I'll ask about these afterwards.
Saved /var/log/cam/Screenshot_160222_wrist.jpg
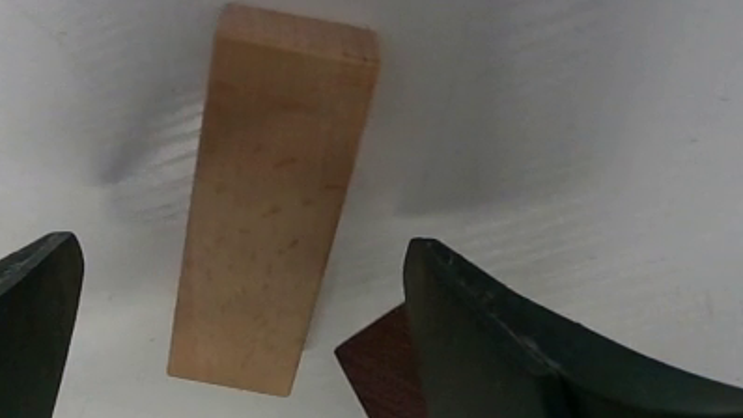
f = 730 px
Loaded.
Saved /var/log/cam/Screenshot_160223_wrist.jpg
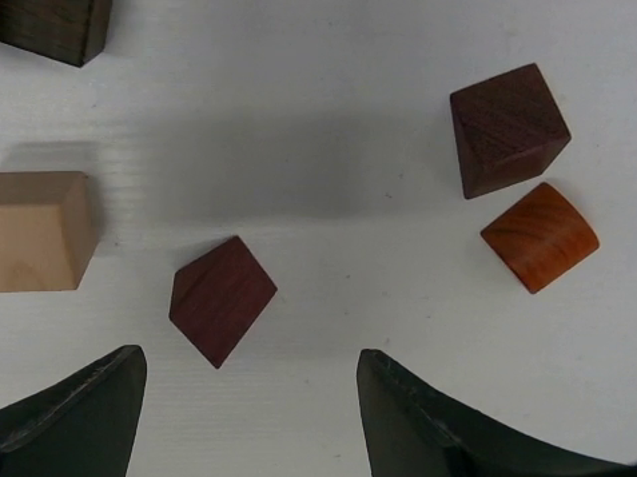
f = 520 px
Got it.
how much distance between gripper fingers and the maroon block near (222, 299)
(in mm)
44 mm
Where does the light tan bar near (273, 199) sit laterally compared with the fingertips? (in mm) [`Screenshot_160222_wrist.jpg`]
right by 6 mm
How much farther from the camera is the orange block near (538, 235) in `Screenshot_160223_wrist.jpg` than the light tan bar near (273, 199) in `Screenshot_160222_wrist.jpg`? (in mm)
47 mm
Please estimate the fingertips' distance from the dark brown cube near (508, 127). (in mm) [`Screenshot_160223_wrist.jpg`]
111 mm
